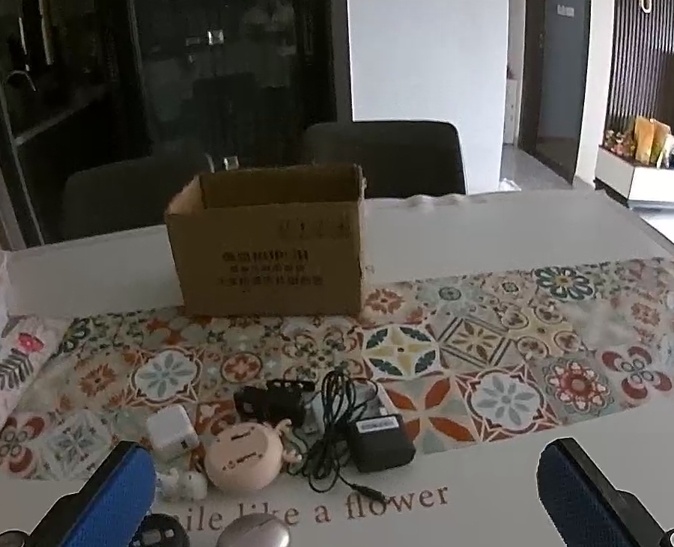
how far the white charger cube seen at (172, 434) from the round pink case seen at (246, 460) I'd say 8.6 cm.
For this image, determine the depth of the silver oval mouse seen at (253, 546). 29.8 cm, roughly.
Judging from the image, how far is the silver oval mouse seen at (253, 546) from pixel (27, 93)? About 331.5 cm, straight-line.
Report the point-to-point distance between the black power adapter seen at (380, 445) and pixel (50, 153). Looks like 251.2 cm.
